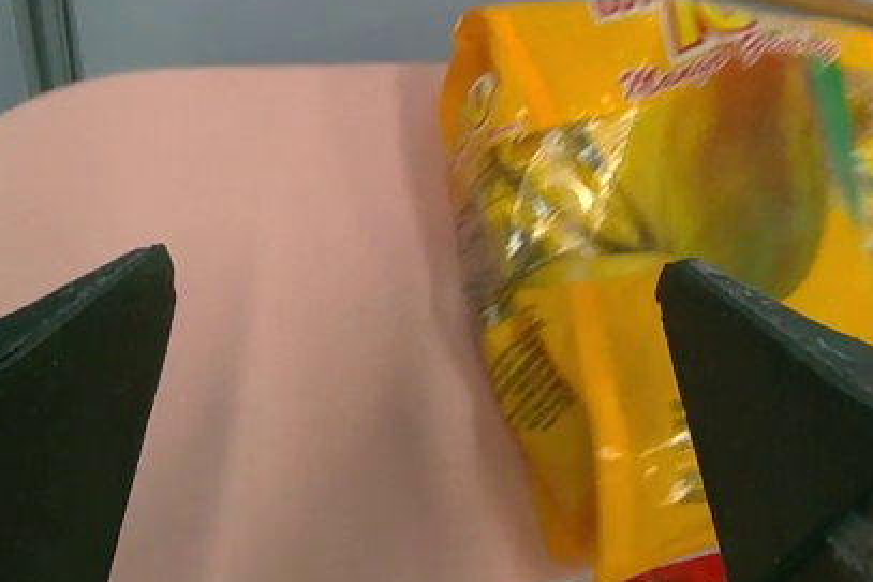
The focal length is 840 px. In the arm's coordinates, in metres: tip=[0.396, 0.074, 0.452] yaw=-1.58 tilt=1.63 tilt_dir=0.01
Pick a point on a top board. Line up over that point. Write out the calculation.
Top board: at (237, 291)
Spot straight below the gripper: (354, 475)
Offset right in the picture ≈ -0.037 m
Offset up in the picture ≈ 0.050 m
Picture right, in the arm's axes = (cos(yaw), sin(yaw)) = (cos(-1.58), sin(-1.58)) = (-0.009, -1.000)
Picture up, in the arm's axes = (-sin(yaw), cos(yaw)) = (1.000, -0.009)
Move = offset right × picture right + offset up × picture up = -0.037 × (-0.009, -1.000) + 0.050 × (1.000, -0.009) = (0.050, 0.037) m
Target = tip + move = (0.396, 0.074) + (0.050, 0.037) = (0.446, 0.111) m
Distance to move = √(0.050² + 0.037²) = 0.062 m
Lined up before the move (within 0.02 m)? 0.062 ≥ 0.02, so no
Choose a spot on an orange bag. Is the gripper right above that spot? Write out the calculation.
Orange bag: at (706, 226)
Spot straight below the gripper: (354, 475)
Offset right in the picture ≈ 0.080 m
Offset up in the picture ≈ 0.050 m
Picture right, in the arm's axes = (cos(yaw), sin(yaw)) = (cos(-1.58), sin(-1.58)) = (-0.009, -1.000)
Picture up, in the arm's axes = (-sin(yaw), cos(yaw)) = (1.000, -0.009)
Move = offset right × picture right + offset up × picture up = 0.080 × (-0.009, -1.000) + 0.050 × (1.000, -0.009) = (0.049, -0.080) m
Target = tip + move = (0.396, 0.074) + (0.049, -0.080) = (0.445, -0.006) m
Distance to move = √(0.049² + (-0.080)²) = 0.094 m
Lined up (within 0.02 m)? 0.094 ≥ 0.02, so no
